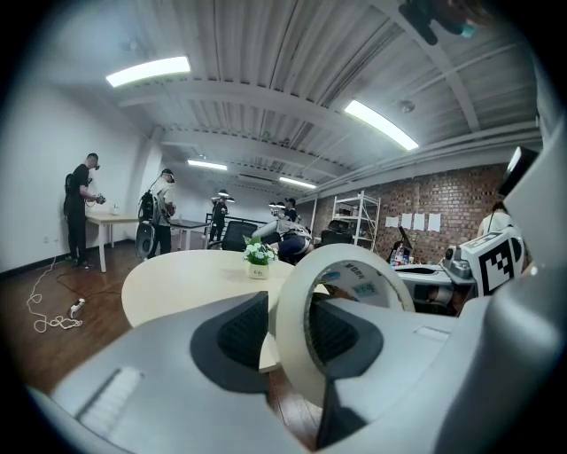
The camera depth at the surface at (277,121) is 2.16 metres.
Comparing how far the surface at (201,309) and the tape at (371,272) are from the camera, the farther is the tape at (371,272).
Between the surface at (355,235) and the surface at (403,237), the one closer to the camera is the surface at (403,237).
